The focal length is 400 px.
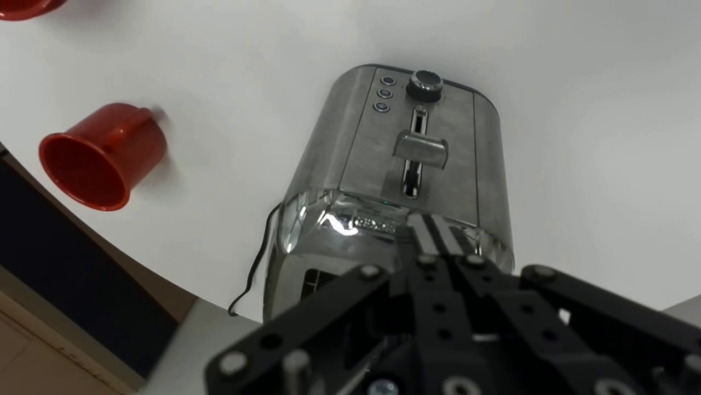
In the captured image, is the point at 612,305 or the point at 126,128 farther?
the point at 126,128

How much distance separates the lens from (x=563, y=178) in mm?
371

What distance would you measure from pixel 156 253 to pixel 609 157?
57.1 cm

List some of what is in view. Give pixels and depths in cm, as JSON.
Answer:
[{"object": "raised lever", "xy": [420, 150], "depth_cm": 23.6}]

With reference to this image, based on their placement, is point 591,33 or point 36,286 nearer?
point 591,33

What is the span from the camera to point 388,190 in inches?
8.63

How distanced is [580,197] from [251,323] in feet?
2.71

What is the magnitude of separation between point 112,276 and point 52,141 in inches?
26.02

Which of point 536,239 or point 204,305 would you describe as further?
point 204,305

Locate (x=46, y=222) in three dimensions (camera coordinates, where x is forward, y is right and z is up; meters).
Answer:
(0.850, -0.644, -0.049)

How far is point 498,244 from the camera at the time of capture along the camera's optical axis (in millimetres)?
214

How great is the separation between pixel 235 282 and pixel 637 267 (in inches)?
19.65

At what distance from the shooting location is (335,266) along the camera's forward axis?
0.22m

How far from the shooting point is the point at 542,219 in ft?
1.33

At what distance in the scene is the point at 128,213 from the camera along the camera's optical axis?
0.54 m

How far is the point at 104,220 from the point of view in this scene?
1.854 ft

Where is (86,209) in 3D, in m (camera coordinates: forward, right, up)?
(0.559, -0.368, -0.015)

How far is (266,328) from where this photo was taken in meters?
0.10
